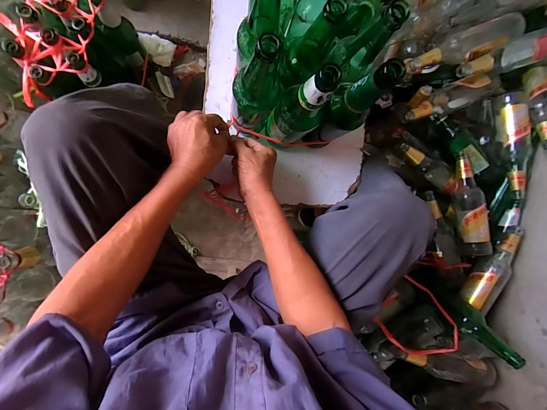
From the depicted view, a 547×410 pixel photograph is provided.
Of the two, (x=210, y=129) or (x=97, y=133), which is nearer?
(x=97, y=133)

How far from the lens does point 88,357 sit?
25.6 centimetres

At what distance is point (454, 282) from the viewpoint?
2.334 ft

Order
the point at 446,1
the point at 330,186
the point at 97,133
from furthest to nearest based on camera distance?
the point at 446,1 > the point at 330,186 > the point at 97,133

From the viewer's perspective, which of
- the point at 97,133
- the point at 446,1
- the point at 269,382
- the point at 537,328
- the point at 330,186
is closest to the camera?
the point at 269,382

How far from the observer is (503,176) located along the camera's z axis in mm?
699

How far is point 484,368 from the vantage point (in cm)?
64.2

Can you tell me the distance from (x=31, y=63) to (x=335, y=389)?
2.326 ft

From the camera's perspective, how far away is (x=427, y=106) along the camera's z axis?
0.65 meters

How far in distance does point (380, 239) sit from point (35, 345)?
39.2cm

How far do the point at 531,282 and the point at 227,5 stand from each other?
89.1cm

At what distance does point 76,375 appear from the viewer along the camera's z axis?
23.6 centimetres

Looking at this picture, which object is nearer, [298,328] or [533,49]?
[298,328]

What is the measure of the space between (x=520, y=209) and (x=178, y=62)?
962mm

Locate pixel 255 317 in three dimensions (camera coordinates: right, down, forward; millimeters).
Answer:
(-25, 160, 393)

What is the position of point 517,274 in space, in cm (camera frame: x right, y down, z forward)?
(60.1, 17.0, 68.0)

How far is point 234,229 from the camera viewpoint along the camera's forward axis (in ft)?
2.70

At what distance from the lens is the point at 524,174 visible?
64.3 centimetres

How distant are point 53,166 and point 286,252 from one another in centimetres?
31.0

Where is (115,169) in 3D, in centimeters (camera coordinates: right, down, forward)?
(-20.2, -4.6, 35.2)

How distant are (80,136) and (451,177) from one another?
76.5 centimetres

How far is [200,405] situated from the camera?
0.724ft

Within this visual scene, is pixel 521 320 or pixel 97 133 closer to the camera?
pixel 97 133
